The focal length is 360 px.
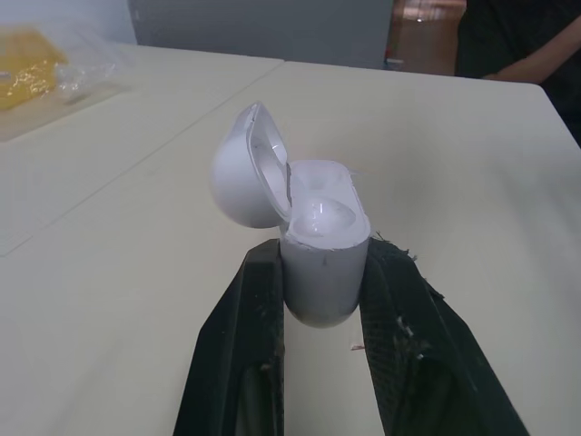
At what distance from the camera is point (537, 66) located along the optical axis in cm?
86.3

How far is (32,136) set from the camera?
388 mm

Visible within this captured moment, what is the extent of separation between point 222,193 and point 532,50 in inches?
43.52

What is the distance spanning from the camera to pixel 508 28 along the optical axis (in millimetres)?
894

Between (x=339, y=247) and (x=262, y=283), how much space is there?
0.057 feet

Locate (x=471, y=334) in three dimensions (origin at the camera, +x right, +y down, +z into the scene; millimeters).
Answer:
(33, 21, 64)

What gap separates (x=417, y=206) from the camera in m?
0.28

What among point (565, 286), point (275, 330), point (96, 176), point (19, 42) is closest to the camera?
point (275, 330)

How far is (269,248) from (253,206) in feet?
0.04

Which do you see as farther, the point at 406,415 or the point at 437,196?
the point at 437,196

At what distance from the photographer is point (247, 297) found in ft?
0.23

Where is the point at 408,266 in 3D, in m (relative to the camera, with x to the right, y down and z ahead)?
(0.025, 0.010, 0.076)

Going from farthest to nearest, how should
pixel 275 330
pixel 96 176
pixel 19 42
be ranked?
pixel 19 42
pixel 96 176
pixel 275 330

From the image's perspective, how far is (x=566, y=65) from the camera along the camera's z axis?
85.4 cm

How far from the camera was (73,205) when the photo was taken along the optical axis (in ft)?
0.93

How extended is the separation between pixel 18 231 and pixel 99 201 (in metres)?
0.06

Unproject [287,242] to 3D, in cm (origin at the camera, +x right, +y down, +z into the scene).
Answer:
(-0.1, 0.5, 7.8)

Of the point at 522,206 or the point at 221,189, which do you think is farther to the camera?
the point at 522,206

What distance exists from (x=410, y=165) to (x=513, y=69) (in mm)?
782

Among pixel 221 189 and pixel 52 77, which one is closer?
pixel 221 189

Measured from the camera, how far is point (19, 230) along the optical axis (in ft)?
0.85

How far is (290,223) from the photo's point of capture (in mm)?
79
